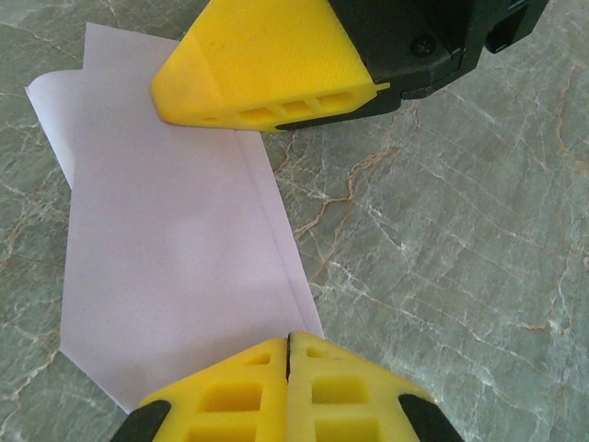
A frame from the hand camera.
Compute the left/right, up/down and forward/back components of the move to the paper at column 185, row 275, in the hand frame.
1.1 inches left, 0.7 inches up and 0.4 inches forward.

